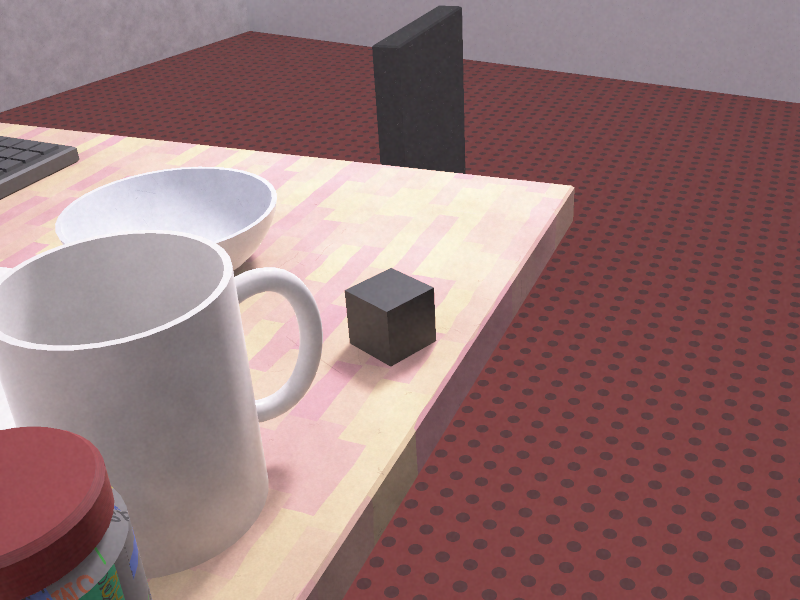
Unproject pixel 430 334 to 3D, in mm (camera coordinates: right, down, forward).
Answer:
(16, 18, 466)

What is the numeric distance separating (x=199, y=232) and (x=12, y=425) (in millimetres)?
211

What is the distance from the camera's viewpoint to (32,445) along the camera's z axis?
24.2cm

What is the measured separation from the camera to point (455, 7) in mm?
2147

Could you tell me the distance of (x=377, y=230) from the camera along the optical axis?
59.2 cm

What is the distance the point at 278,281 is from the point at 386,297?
100mm

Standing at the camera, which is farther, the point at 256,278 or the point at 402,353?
the point at 402,353

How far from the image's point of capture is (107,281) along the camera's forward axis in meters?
0.369

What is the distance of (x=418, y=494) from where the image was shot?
1578mm

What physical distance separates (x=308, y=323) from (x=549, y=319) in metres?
1.726

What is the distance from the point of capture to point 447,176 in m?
0.666

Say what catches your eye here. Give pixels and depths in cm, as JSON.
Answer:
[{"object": "block", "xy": [391, 316], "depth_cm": 44.0}]

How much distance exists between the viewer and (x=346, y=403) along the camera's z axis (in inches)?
16.87

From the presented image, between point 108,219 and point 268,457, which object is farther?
point 108,219

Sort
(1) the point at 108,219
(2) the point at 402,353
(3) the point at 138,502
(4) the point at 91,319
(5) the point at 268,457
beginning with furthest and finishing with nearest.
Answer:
(1) the point at 108,219, (2) the point at 402,353, (5) the point at 268,457, (4) the point at 91,319, (3) the point at 138,502

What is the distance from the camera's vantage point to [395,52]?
1.871m

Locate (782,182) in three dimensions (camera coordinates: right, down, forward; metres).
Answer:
(1.129, -0.347, 2.648)

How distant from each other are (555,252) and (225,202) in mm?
1830
